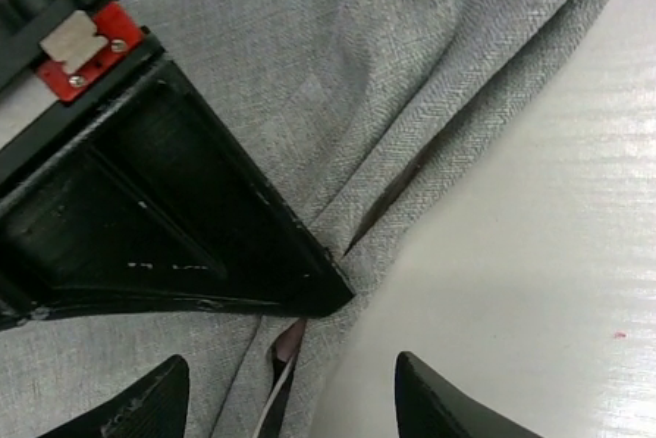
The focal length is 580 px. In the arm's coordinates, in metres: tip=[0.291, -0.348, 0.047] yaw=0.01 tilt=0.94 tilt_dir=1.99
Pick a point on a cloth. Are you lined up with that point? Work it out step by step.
Cloth: pixel (364, 65)
Where the gripper would land if lowered straight down: (322, 356)
Error right in the picture ≈ 0.016 m
Error up in the picture ≈ 0.079 m
Picture right, in the arm's axes = (cos(yaw), sin(yaw)) = (cos(0.01), sin(0.01)) = (1.000, 0.010)
Picture up, in the arm's axes = (-sin(yaw), cos(yaw)) = (-0.010, 1.000)
Move = error right × picture right + error up × picture up = 0.016 × (1.000, 0.010) + 0.079 × (-0.010, 1.000) = (0.015, 0.079) m
Goal = tip + move = (0.291, -0.348) + (0.015, 0.079) = (0.306, -0.269) m
Length of the move = √(0.015² + 0.079²) = 0.080 m
Lined up (within 0.02 m)? 0.080 ≥ 0.02, so no
